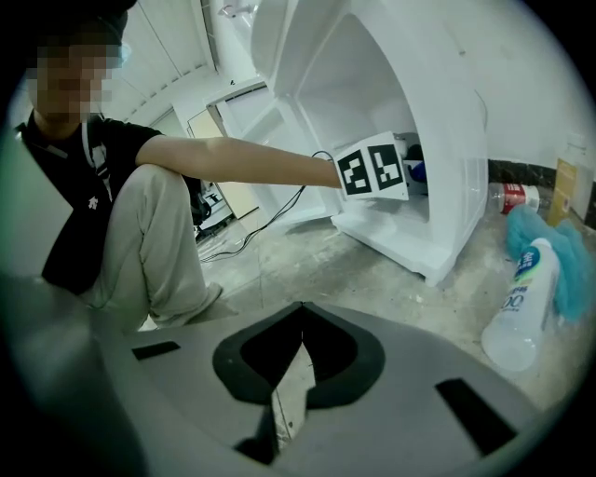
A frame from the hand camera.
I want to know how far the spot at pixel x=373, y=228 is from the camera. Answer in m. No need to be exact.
0.26 m
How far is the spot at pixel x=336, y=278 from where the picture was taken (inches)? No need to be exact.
11 in
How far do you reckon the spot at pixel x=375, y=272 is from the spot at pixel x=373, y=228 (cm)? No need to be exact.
9 cm
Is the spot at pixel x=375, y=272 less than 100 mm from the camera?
No
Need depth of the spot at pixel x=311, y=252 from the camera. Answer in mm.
394 mm
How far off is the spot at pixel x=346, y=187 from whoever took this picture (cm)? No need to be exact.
19 cm
